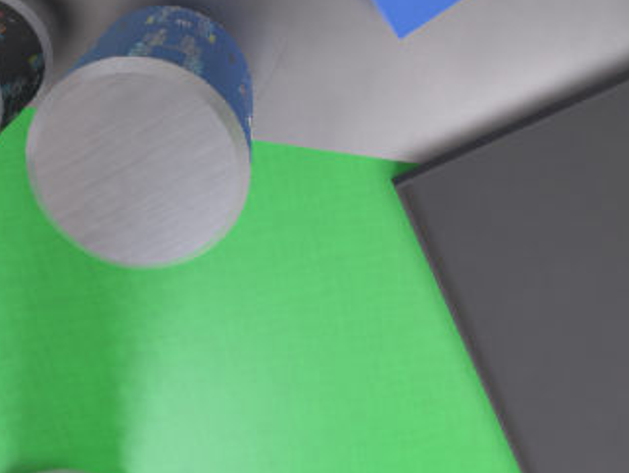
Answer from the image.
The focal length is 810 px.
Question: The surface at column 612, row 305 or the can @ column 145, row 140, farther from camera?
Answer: the surface at column 612, row 305

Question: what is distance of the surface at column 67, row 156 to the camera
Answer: approx. 26.0cm

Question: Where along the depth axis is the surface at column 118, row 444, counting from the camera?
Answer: approx. 44.3cm

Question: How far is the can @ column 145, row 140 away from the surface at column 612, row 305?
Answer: approx. 27.2cm

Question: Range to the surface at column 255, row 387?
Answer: approx. 43.3cm

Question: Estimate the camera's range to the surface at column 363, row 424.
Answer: approx. 44.8cm

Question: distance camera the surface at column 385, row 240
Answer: approx. 40.2cm

